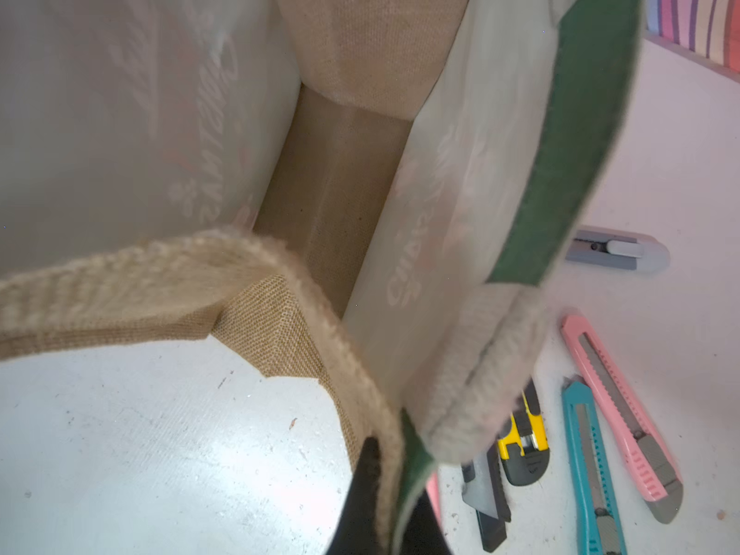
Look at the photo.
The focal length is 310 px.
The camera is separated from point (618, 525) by 23.3 centimetres.
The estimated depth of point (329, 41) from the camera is 22.7 centimetres.
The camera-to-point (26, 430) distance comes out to 26.8 centimetres.
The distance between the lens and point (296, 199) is 29.4 centimetres.
